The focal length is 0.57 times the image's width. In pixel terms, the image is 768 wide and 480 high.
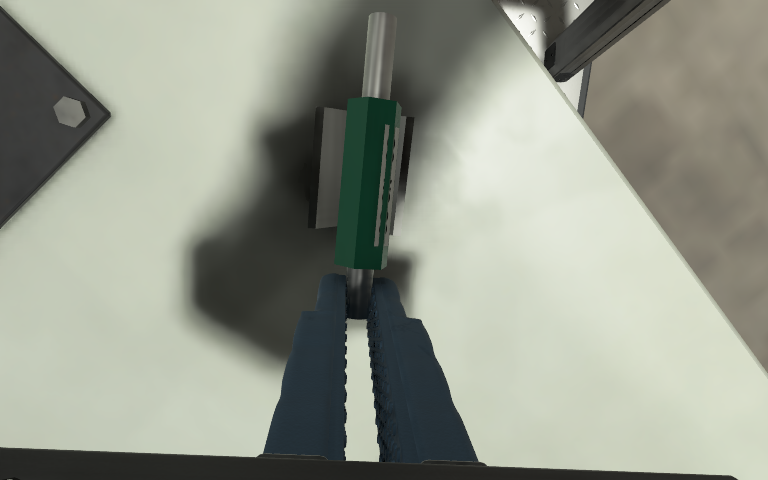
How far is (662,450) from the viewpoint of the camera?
1.072 ft

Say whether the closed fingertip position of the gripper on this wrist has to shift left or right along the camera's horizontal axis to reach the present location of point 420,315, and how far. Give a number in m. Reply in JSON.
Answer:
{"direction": "right", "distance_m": 0.036}

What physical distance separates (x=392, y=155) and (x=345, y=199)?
0.088 feet

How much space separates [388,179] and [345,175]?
1.8 cm

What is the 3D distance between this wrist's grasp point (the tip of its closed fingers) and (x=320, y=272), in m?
0.074

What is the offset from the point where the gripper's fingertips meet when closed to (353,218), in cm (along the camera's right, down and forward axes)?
(0.0, -3.7, -2.2)

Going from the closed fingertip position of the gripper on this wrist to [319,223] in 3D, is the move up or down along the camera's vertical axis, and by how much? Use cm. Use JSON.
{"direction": "up", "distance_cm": 3.6}

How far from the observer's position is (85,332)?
0.272 meters

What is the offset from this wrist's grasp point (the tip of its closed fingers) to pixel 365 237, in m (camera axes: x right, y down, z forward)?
(0.005, -0.029, -0.022)

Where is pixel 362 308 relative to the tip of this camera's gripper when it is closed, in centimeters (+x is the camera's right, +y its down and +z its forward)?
(0.3, 0.2, -1.4)

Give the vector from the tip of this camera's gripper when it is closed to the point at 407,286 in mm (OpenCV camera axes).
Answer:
(28, 2, 75)

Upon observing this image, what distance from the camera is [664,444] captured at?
326 mm

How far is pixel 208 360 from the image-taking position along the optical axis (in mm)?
283

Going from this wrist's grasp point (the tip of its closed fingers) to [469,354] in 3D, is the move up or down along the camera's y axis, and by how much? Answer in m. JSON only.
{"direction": "down", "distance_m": 0.048}

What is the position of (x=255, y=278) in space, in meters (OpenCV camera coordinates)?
(-0.079, 0.024, 0.272)

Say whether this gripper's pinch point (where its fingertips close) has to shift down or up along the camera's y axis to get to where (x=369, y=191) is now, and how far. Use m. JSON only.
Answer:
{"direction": "up", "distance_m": 0.048}

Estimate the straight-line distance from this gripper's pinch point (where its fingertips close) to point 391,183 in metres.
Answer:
0.057

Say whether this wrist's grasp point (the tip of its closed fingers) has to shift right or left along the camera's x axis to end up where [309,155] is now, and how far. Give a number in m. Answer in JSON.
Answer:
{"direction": "left", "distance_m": 0.030}

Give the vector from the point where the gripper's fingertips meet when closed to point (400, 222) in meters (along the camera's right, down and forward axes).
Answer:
(0.021, -0.037, 0.024)

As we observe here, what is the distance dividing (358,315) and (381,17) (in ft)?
0.407
